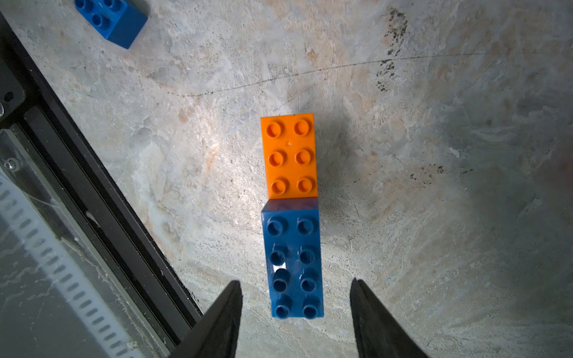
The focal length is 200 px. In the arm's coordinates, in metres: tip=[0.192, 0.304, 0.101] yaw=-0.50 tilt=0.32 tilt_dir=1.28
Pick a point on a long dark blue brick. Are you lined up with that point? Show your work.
Long dark blue brick: pixel (292, 248)
Going straight down, the gripper lands at: (293, 268)
Error right in the image ≈ 0.000 m
Error up in the image ≈ 0.013 m
Image right, in the arm's axes = (cos(yaw), sin(yaw)) = (cos(-0.50), sin(-0.50)) = (0.878, -0.479)
Image up, in the arm's axes = (-sin(yaw), cos(yaw)) = (0.479, 0.878)
Move = error right × image right + error up × image up = 0.000 × (0.878, -0.479) + 0.013 × (0.479, 0.878) = (0.006, 0.011) m
New position = tip + move = (0.192, 0.304) + (0.006, 0.011) = (0.198, 0.315) m
Distance to move = √(0.006² + 0.011²) = 0.013 m
Lined up (within 0.02 m)? 0.013 < 0.02, so yes
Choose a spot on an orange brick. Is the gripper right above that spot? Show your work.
Orange brick: pixel (289, 155)
Going straight down, the gripper lands at: (293, 268)
Error right in the image ≈ -0.003 m
Error up in the image ≈ 0.058 m
Image right, in the arm's axes = (cos(yaw), sin(yaw)) = (cos(-0.50), sin(-0.50)) = (0.878, -0.479)
Image up, in the arm's axes = (-sin(yaw), cos(yaw)) = (0.479, 0.878)
Move = error right × image right + error up × image up = -0.003 × (0.878, -0.479) + 0.058 × (0.479, 0.878) = (0.025, 0.052) m
New position = tip + move = (0.192, 0.304) + (0.025, 0.052) = (0.217, 0.356) m
Distance to move = √(0.025² + 0.052²) = 0.058 m
Lined up (within 0.02 m)? 0.058 ≥ 0.02, so no
